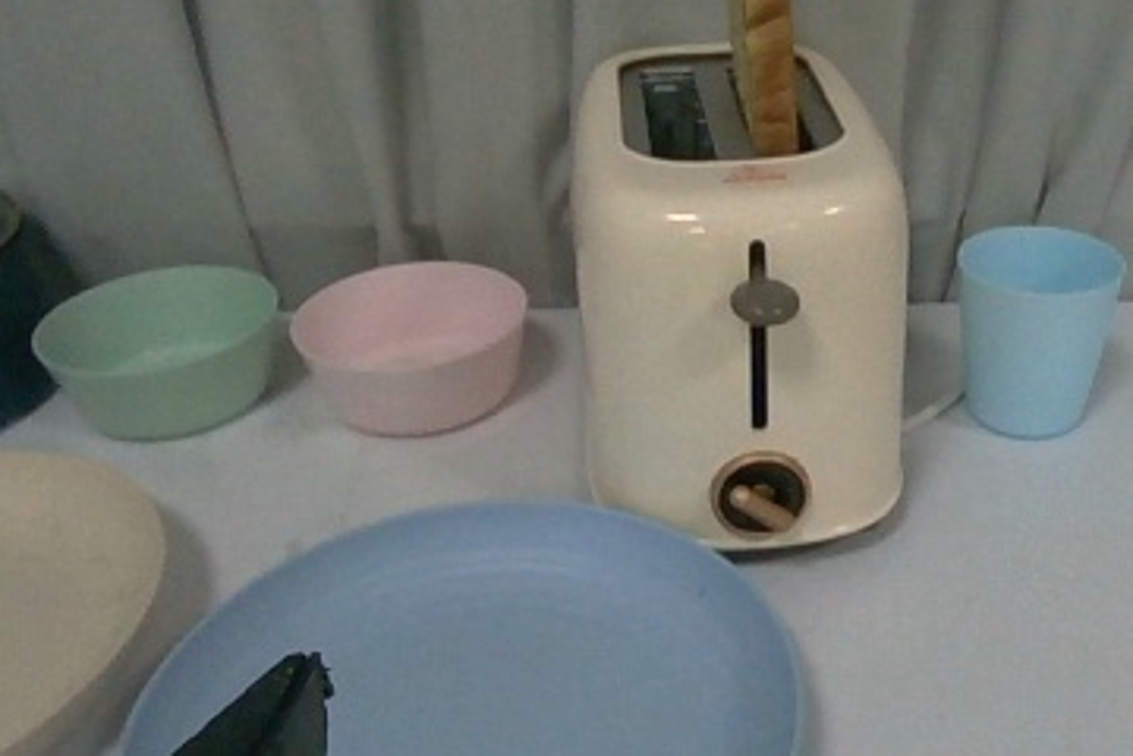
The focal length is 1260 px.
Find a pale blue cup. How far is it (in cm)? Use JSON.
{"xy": [1033, 357], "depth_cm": 57.3}
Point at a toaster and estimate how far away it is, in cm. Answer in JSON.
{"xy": [738, 272], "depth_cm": 45.2}
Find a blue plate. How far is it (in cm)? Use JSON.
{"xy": [571, 694], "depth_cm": 45.6}
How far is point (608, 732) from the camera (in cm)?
43.9
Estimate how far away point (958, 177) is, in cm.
67.1
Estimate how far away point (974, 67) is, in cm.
63.6
